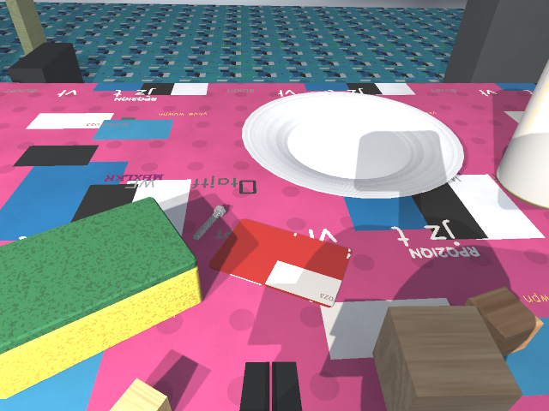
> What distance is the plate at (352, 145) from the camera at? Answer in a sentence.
The estimated depth of the plate at (352, 145) from the camera is 380 mm.
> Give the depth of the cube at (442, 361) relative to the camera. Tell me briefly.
The cube at (442, 361) is at a depth of 160 mm.
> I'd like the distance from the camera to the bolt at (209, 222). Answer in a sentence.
The camera is separated from the bolt at (209, 222) by 281 mm.
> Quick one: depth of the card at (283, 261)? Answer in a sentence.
From the viewpoint of this photo, the card at (283, 261) is 259 mm away.
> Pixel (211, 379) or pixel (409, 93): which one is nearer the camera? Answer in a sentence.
Weighing pixel (211, 379) against pixel (409, 93) for camera distance, the nearer is pixel (211, 379).
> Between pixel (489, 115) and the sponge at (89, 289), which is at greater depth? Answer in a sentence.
Comparing how far pixel (489, 115) and the sponge at (89, 289) are from the camera, the farther is pixel (489, 115).
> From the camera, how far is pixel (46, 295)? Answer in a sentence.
Seen from the camera, pixel (46, 295) lies at a depth of 186 mm.
